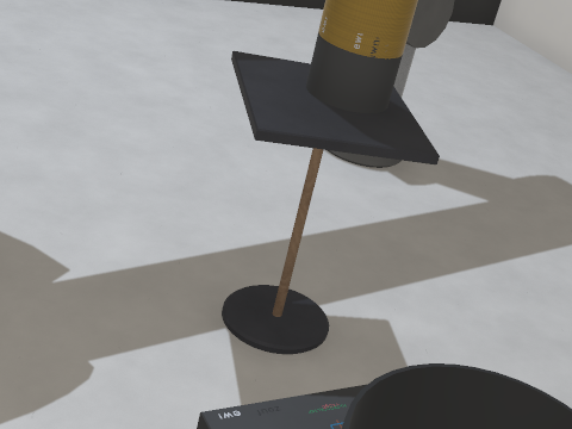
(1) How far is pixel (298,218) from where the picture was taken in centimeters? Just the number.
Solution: 67.2
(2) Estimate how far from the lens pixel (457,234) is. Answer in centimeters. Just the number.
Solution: 92.3
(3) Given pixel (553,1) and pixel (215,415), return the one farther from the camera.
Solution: pixel (553,1)
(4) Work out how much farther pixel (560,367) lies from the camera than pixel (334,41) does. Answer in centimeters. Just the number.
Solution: 14.1
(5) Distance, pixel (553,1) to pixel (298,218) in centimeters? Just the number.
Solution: 110.2
